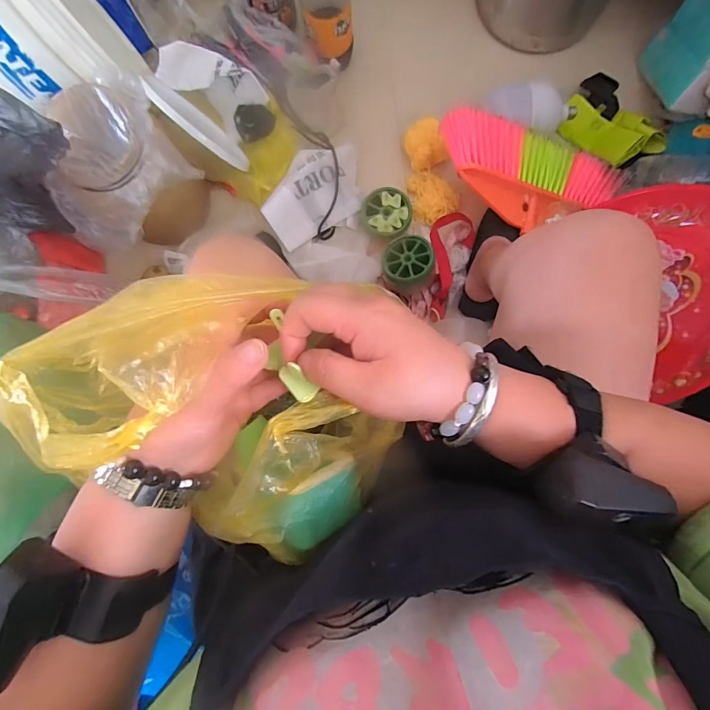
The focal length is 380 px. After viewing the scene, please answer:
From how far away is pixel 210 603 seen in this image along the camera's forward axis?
0.333 m

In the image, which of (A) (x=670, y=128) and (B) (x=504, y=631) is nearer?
(B) (x=504, y=631)

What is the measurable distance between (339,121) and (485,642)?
0.956 meters

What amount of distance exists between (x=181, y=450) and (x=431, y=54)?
952mm

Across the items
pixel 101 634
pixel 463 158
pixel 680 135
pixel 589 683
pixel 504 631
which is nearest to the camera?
pixel 589 683

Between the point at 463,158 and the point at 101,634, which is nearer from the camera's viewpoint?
the point at 101,634

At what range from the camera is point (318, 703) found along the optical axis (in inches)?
6.21

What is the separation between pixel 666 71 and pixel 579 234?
0.694 m

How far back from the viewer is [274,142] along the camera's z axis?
31.09 inches

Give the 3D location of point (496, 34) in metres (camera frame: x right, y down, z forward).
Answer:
(0.292, -0.661, 0.789)

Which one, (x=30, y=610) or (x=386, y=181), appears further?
(x=386, y=181)

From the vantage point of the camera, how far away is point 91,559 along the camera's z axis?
0.227 m

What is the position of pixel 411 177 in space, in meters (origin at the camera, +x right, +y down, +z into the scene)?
(0.123, -0.385, 0.831)

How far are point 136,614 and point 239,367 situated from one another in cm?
17.4

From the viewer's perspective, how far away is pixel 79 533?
23.1cm

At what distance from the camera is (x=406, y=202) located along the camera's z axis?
0.800m

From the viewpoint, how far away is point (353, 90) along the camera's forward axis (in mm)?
846

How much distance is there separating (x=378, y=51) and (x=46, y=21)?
1.909 feet

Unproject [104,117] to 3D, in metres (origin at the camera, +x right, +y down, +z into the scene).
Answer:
(-0.389, -0.370, 0.593)

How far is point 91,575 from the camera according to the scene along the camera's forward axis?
0.729ft

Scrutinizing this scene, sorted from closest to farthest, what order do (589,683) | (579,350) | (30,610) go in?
(589,683)
(30,610)
(579,350)

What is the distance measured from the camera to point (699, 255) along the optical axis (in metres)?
0.592

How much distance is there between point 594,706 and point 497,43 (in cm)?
105.6
